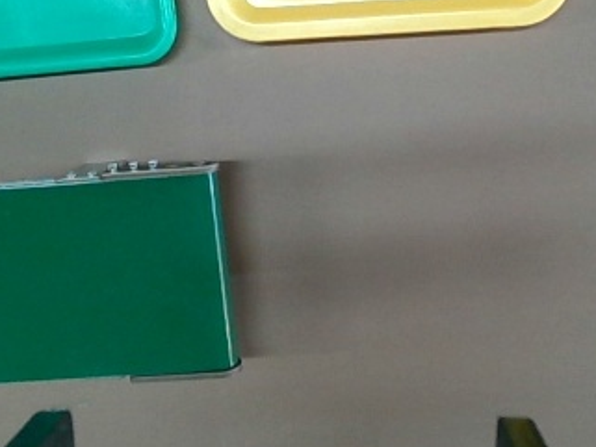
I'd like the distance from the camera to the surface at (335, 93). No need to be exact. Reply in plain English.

Depth: 55 centimeters.

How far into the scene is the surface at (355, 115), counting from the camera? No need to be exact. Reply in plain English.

Approximately 56 centimeters.

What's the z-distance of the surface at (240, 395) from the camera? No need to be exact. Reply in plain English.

Its depth is about 63 centimeters.

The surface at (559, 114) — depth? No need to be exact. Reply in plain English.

Roughly 54 centimeters from the viewpoint.

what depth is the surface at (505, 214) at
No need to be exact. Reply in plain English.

57 centimeters, roughly.

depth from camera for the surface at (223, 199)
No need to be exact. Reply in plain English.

Around 58 centimeters.

